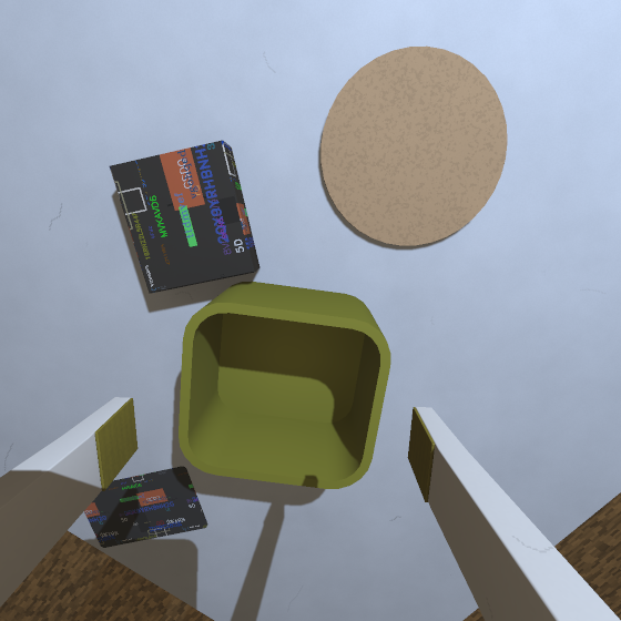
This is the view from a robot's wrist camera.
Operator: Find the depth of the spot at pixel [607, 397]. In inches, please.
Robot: 9.4 inches
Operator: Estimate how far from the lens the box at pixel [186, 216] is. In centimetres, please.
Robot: 19.6 centimetres
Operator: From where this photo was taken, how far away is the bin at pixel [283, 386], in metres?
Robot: 0.239 metres
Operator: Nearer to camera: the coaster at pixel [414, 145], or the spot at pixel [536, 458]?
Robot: the coaster at pixel [414, 145]
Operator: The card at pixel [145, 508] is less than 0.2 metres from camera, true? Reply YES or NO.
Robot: NO
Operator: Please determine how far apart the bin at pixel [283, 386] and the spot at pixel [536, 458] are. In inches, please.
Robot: 7.2 inches
